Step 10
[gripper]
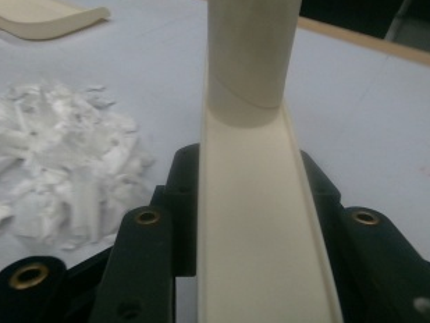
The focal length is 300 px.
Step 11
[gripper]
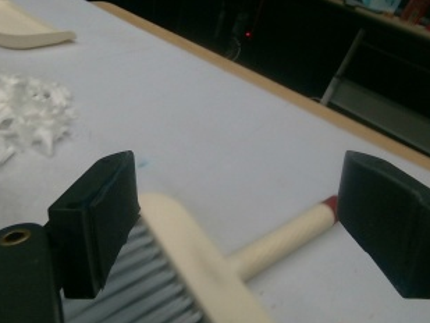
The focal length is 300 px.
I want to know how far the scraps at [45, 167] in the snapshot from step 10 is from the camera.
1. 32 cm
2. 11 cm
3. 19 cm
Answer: 3.
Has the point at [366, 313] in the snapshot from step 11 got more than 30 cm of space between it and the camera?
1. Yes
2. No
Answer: 2.
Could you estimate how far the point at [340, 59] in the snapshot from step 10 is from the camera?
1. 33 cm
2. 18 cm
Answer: 1.
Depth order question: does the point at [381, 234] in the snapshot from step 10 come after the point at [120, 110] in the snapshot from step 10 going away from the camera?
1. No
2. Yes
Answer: 1.
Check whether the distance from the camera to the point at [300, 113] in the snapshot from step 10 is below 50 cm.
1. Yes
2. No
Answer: 1.
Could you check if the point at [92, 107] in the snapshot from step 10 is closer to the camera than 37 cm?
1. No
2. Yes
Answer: 2.
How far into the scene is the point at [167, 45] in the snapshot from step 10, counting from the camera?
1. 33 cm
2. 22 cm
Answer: 1.
